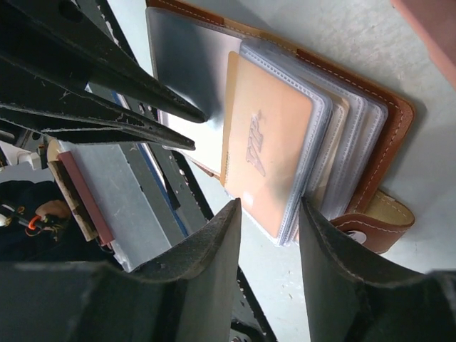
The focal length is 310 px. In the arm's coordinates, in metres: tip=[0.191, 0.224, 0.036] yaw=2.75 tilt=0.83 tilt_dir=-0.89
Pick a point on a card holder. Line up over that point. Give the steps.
Card holder: pixel (401, 110)
Spot straight below the gripper: (279, 199)
Offset right in the picture: about 0.045 m
Offset up in the picture: about 0.053 m
Picture right, in the arm's axes = (cos(yaw), sin(yaw)) = (cos(2.75), sin(2.75)) = (-0.924, 0.382)
Picture up, in the arm's axes = (-sin(yaw), cos(yaw)) = (-0.382, -0.924)
Move = offset right * picture right + offset up * picture up = 0.045 * (-0.924, 0.382) + 0.053 * (-0.382, -0.924) = (-0.062, -0.032) m
New position = tip + move = (0.191, 0.224) + (-0.062, -0.032) = (0.129, 0.192) m
Length of the move = sqrt((-0.062)^2 + (-0.032)^2) = 0.070 m
Lined up already (within 0.02 m)? 0.070 >= 0.02, so no
